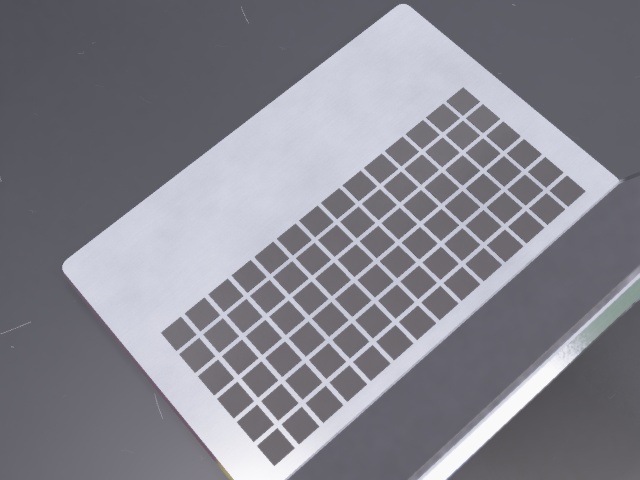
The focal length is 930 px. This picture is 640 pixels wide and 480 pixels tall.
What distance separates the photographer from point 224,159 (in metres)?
0.632

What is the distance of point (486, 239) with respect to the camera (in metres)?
0.592

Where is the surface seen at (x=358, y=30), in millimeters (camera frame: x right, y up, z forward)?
(28, 154, 684)

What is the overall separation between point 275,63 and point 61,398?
0.912ft

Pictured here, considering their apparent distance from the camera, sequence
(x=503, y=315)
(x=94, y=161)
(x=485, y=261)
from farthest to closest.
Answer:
1. (x=94, y=161)
2. (x=485, y=261)
3. (x=503, y=315)

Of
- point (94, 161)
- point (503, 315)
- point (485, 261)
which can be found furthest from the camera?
point (94, 161)

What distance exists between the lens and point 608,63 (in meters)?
0.656

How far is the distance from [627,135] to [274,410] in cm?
30.1

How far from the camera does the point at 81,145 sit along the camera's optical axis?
660 millimetres

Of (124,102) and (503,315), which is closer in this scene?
(503,315)

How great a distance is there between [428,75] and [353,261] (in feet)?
0.492

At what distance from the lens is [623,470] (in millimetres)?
538

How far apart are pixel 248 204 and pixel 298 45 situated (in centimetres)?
14.0

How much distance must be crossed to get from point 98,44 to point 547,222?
1.161 ft

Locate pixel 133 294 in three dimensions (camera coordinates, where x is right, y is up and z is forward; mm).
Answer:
(-119, -35, 595)

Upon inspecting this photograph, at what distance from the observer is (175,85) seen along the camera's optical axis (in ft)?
2.217

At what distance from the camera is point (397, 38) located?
2.178 ft

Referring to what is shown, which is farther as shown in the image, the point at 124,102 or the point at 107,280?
the point at 124,102

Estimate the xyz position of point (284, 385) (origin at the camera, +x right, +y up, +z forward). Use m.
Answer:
(-0.021, -0.088, 0.562)

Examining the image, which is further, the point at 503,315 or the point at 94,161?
the point at 94,161

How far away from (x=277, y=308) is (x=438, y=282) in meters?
0.102

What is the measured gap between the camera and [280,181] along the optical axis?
622 mm

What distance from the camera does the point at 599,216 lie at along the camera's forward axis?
54.8 centimetres
